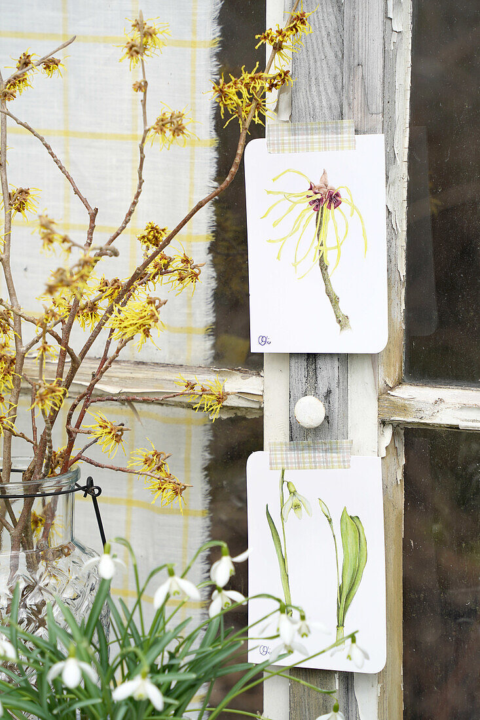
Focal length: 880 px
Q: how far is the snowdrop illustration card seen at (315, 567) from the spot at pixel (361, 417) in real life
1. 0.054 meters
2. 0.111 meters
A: 2.
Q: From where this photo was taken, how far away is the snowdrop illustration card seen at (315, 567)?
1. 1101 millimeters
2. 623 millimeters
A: 2.
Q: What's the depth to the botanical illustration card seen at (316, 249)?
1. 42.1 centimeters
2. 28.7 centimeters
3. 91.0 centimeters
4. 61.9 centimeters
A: 4.
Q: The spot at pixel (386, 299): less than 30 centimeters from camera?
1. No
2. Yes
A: 1.
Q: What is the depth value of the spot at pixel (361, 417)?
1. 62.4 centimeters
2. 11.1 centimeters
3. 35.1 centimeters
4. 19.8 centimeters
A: 1.
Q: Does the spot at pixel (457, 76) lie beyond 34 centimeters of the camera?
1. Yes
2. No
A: 1.
